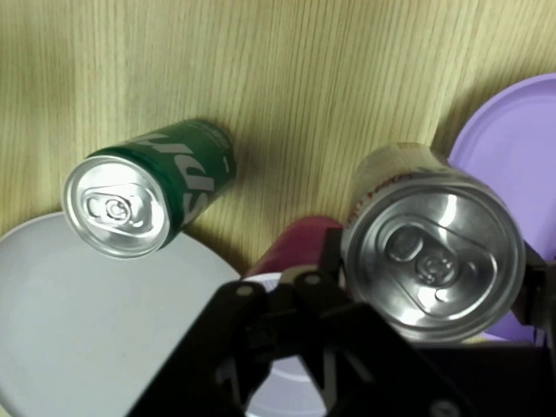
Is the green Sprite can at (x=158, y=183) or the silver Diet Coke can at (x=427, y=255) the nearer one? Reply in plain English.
Looking at the green Sprite can at (x=158, y=183) and the silver Diet Coke can at (x=427, y=255), the camera sits closer to the silver Diet Coke can.
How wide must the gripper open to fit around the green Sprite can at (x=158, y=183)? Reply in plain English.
The green Sprite can at (x=158, y=183) is approximately 5.6 centimeters in width.
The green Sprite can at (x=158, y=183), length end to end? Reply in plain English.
Tip to tip, the green Sprite can at (x=158, y=183) measures about 10.4 centimeters.
